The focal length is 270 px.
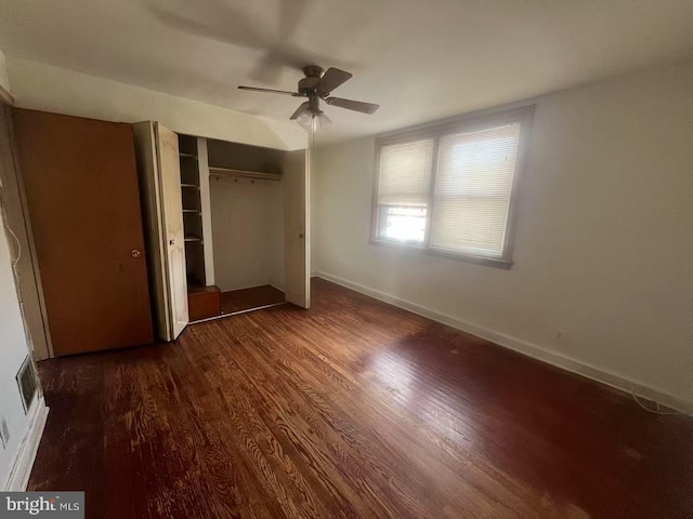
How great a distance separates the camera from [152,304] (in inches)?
111

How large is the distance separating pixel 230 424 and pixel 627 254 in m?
3.17

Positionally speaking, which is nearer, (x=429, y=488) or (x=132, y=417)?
(x=429, y=488)

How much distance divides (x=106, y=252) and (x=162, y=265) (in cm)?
44

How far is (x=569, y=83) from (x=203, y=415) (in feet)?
12.3

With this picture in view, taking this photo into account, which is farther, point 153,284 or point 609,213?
point 153,284

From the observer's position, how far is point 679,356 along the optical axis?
1991 millimetres

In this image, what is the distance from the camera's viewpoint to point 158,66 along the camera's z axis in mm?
2205

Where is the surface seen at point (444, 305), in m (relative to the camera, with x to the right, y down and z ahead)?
(1.22, 0.57, 3.43)

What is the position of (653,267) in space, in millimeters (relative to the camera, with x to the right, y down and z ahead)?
(2291, 61, 2049)

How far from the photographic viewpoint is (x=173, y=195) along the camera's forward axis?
2.73 metres

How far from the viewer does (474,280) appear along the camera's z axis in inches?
122

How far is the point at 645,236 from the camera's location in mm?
2061

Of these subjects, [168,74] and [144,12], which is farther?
[168,74]

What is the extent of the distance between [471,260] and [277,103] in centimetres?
271

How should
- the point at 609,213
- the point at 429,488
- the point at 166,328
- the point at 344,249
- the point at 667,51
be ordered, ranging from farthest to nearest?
the point at 344,249
the point at 166,328
the point at 609,213
the point at 667,51
the point at 429,488

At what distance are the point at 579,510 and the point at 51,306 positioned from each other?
3865mm

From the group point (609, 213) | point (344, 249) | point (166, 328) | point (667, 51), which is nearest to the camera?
point (667, 51)

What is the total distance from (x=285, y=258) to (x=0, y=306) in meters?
2.66

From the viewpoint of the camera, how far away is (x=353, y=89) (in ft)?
8.24

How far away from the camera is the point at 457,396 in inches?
83.5

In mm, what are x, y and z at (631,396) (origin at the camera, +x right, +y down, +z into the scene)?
(2239, 1075, 2154)

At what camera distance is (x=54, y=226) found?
7.39 feet
